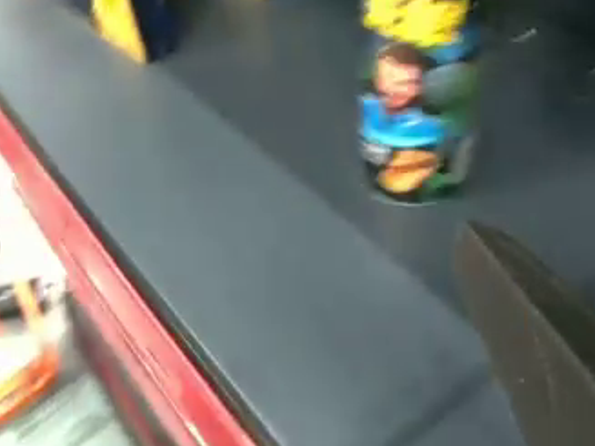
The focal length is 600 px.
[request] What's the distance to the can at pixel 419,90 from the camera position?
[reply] 336 mm
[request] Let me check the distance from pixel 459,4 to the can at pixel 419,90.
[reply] 45 mm
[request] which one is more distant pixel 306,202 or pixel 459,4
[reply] Pixel 306,202
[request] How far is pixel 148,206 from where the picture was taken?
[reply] 399 mm
